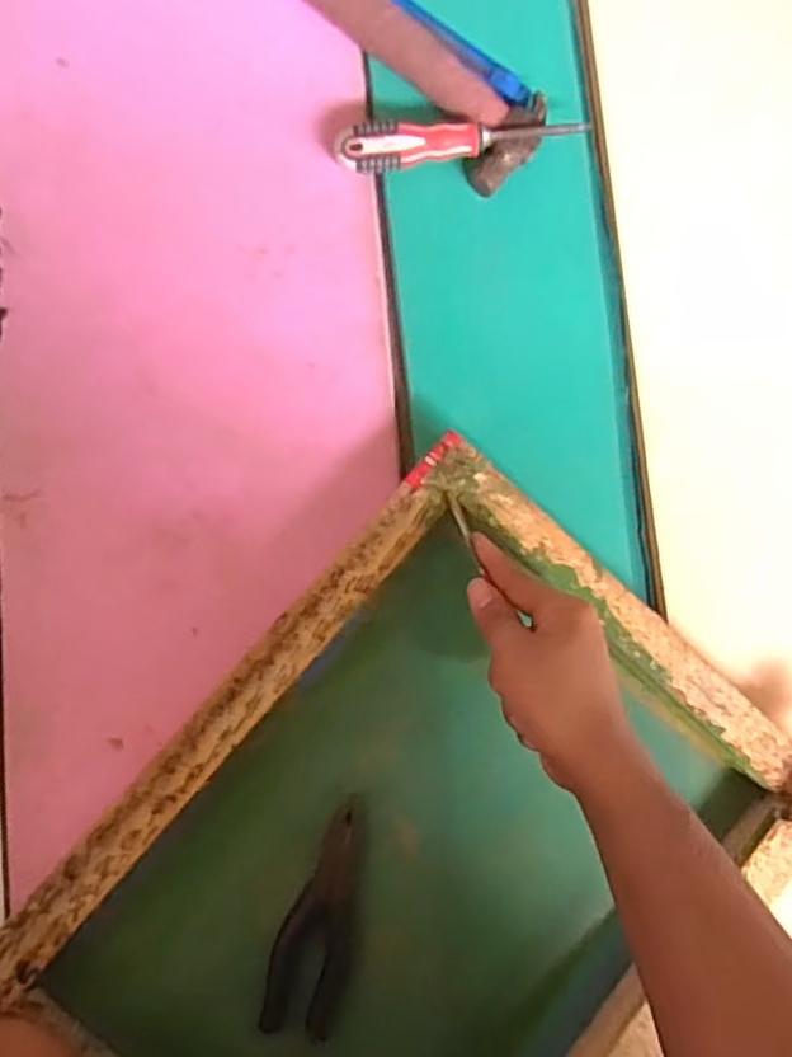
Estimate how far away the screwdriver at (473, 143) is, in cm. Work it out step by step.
Edge pixels: (334, 154), (585, 123)
Real span across the view ≈ 18.5 cm
Span in pixels = √((585 - 334)² + (154 - 123)²) = 253 px
Focal length ≈ 750 px
Distance = focal length · real span / span in pixels = 750 · 18.5 / 253 = 54.8 cm
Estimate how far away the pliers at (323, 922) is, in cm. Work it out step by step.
Edge pixels: (363, 799), (305, 1032)
Real span across the view ≈ 15.9 cm
Span in pixels = √((363 - 305)² + (1032 - 799)²) = 240 px
Distance = focal length · real span / span in pixels = 750 · 15.9 / 240 = 49.7 cm
